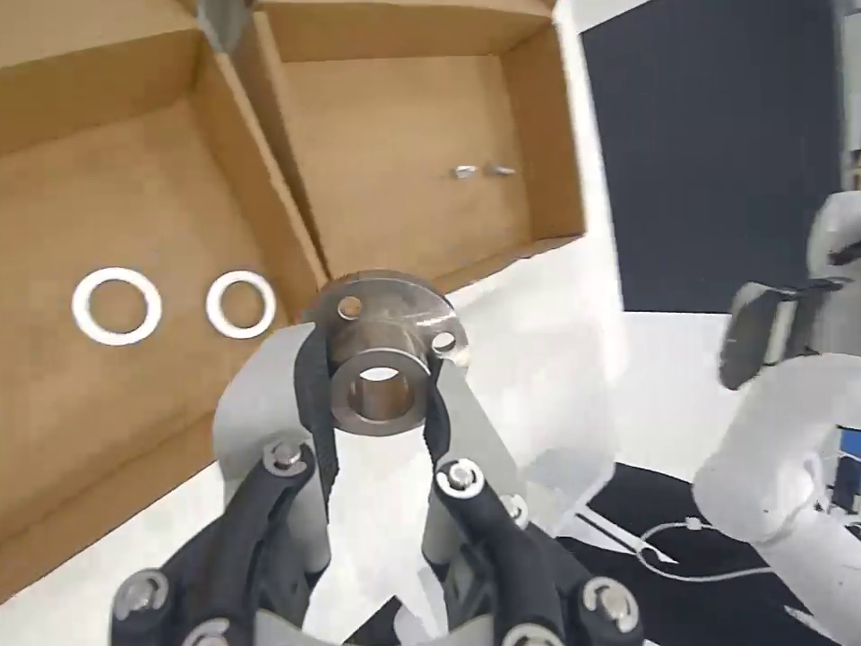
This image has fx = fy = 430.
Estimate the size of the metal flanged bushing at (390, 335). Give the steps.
True size ≈ 5.1 cm
Opposite edges: (375, 270), (412, 428)
Size in the image = √((412 - 375)² + (428 - 270)²) = 162 px
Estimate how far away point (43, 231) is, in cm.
25.5
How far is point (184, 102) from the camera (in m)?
0.285
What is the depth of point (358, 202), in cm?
37.5
